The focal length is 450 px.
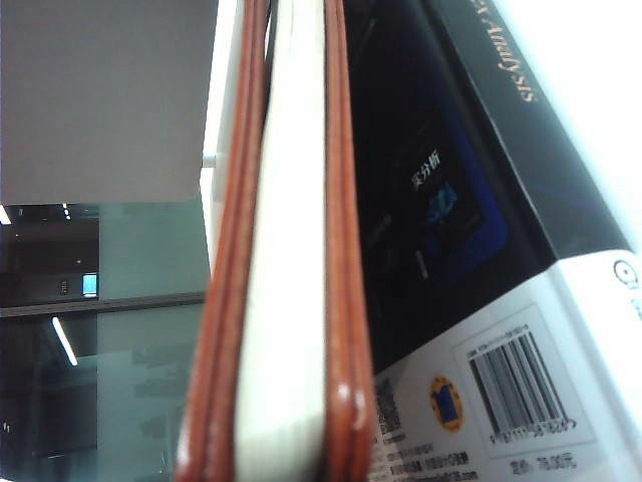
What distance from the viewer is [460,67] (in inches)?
4.84

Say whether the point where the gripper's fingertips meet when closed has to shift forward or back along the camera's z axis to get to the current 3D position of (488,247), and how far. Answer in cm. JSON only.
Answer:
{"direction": "forward", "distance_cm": 1.8}

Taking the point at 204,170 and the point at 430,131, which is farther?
the point at 204,170

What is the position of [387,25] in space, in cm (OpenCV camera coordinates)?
(2.1, -7.2, 15.4)

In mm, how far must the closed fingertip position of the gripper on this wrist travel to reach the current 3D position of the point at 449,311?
58

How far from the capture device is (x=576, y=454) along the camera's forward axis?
0.306 feet

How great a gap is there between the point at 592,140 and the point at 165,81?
1.823 feet

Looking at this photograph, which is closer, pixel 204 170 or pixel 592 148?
pixel 592 148

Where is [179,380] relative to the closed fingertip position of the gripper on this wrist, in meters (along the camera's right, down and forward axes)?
(-0.894, 0.821, 2.706)

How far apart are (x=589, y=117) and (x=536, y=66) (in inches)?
0.95

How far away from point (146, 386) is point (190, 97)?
2.557 metres

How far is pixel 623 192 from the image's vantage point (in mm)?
106

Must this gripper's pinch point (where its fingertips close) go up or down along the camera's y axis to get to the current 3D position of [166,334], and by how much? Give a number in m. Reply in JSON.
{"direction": "down", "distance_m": 0.567}

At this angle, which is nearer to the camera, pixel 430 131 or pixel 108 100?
pixel 430 131

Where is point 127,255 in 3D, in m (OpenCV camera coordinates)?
(-1.335, 0.107, 3.076)

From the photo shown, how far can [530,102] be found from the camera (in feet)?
0.381

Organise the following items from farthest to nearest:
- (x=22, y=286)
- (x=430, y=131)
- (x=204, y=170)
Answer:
(x=22, y=286) > (x=204, y=170) > (x=430, y=131)

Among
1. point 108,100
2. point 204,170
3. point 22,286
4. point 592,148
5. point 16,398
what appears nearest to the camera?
point 592,148

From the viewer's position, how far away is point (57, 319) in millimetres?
2812

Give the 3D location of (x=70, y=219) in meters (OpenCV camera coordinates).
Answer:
(-1.739, -0.137, 3.117)

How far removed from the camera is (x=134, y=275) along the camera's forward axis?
119.12 inches

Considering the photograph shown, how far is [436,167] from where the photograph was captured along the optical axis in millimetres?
132

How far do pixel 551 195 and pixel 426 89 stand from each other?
0.052m

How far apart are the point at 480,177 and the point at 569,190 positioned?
20mm

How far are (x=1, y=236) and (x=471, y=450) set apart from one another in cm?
359.0

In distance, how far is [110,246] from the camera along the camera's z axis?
3.082 metres

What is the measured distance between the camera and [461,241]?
0.405 feet
